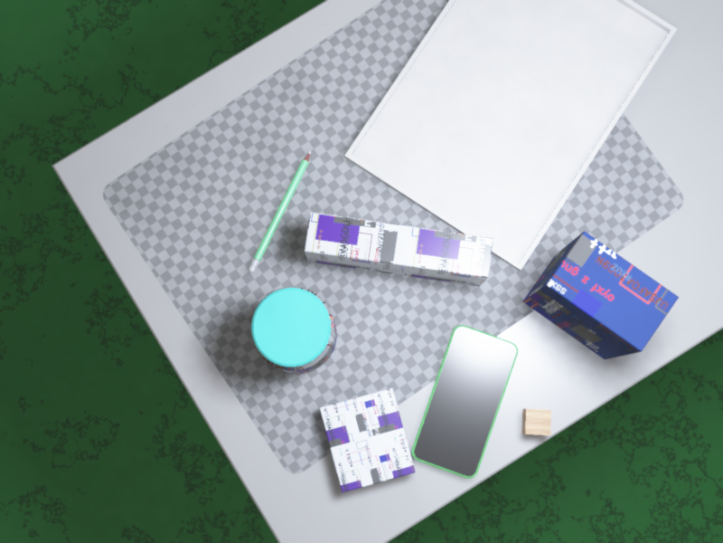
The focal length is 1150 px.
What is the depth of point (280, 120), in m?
1.19
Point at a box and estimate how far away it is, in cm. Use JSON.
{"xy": [600, 299], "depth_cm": 100.7}
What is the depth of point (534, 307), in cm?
114.8
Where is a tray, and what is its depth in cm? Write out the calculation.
Location: (508, 110)
Endpoints: (425, 37), (597, 149)
Size in pixels = sqrt((597 - 425)^2 + (149 - 37)^2) = 205 px
Actual size ≈ 21.2 cm
Distance = focal length * actual size / size in pixels = 1150 * 21.2 / 205 = 118.9 cm
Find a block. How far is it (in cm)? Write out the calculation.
Location: (536, 422)
Endpoints: (522, 422), (550, 422)
Size in pixels = 550 - 522 = 28 px
Actual size ≈ 2.7 cm
Distance = focal length * actual size / size in pixels = 1150 * 2.7 / 28 = 110.9 cm
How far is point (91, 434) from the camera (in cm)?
193.4
